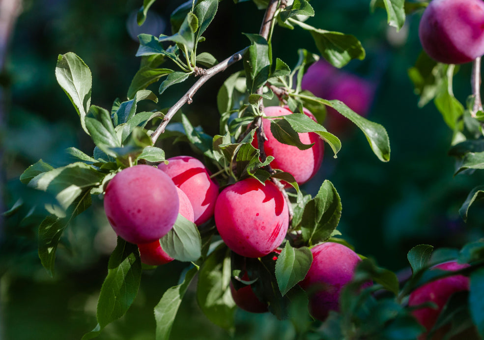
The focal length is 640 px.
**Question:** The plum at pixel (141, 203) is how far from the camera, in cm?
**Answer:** 31 cm or so.

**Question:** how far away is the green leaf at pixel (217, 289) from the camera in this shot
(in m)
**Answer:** Somewhere near 0.41 m.

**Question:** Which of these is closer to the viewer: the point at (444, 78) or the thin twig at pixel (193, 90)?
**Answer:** The thin twig at pixel (193, 90).

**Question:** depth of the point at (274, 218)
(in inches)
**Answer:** It's roughly 14 in from the lens.

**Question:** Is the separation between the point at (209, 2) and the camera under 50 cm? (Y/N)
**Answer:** Y

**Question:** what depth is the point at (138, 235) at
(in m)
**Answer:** Depth: 0.31 m.

